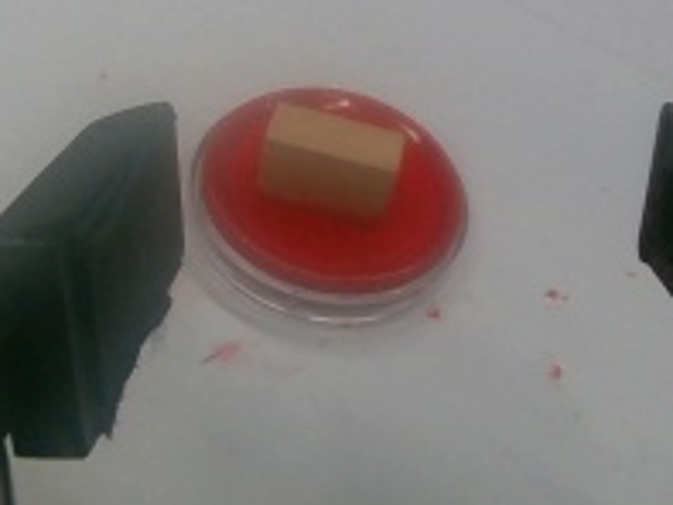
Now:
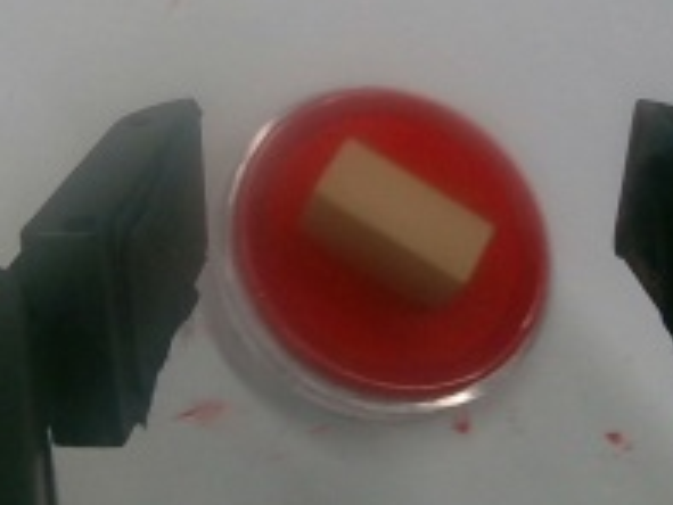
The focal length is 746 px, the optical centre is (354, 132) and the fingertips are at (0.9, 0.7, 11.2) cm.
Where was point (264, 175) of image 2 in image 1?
[219, 150]
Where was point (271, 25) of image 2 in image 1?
[187, 71]
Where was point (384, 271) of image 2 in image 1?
[333, 191]
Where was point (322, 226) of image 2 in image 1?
[277, 169]
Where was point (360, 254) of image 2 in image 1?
[312, 181]
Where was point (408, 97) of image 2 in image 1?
[312, 86]
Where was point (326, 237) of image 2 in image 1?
[280, 186]
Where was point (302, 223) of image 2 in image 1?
[260, 182]
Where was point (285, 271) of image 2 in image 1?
[258, 221]
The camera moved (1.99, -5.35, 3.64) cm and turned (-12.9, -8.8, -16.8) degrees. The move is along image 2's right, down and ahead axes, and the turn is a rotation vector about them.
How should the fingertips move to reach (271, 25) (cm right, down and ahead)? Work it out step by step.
In image 1: (187, 71)
Lens distortion: small
Corrected for the turn = (187, 71) rotated by (12.9, 8.8, 16.8) degrees = (348, -130)
Shift in y = -130 - 25 = -155 px
Pixels from centre = -130 - 132 = -262 px
Depth = (focal length · move down - pixels from centre · move ahead) / shift = (746 · (-5.35) - (-262) · 3.64) / (-155) = (-3991.1 - (-953.68)) / (-155) = -3037.42 / (-155) = 19.6 cm
Right of the camera = (x - centre x) · depth / focal length = (271 - 354) · 19.6 / 746 = -2.2 cm
Down from the camera = (y - centre y) · depth / focal length = (25 - 132) · 19.6 / 746 = -2.8 cm
From the fingertips = (right, down, depth) - fingertips = (-2.2, -2.8, 19.6) - (0.9, 0.7, 11.2) = (-3.1, -3.5, 8.4) cm
Between the fingers? no
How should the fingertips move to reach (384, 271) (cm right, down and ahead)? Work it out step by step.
In image 1: (333, 191)
Lens distortion: small
Corrected for the turn = (333, 191) rotated by (12.9, 8.8, 16.8) degrees = (456, 32)
Shift in y = 32 - 271 = -239 px
Pixels from centre = 32 - 132 = -100 px
Depth = (focal length · move down - pixels from centre · move ahead) / shift = (746 · (-5.35) - (-100) · 3.64) / (-239) = (-3991.1 - (-364)) / (-239) = -3627.1 / (-239) = 15.2 cm
Right of the camera = (x - centre x) · depth / focal length = (384 - 354) · 15.2 / 746 = 0.6 cm
Down from the camera = (y - centre y) · depth / focal length = (271 - 132) · 15.2 / 746 = 2.8 cm
From the fingertips = (right, down, depth) - fingertips = (0.6, 2.8, 15.2) - (0.9, 0.7, 11.2) = (-0.3, 2.1, 4.0) cm
Between the fingers? no
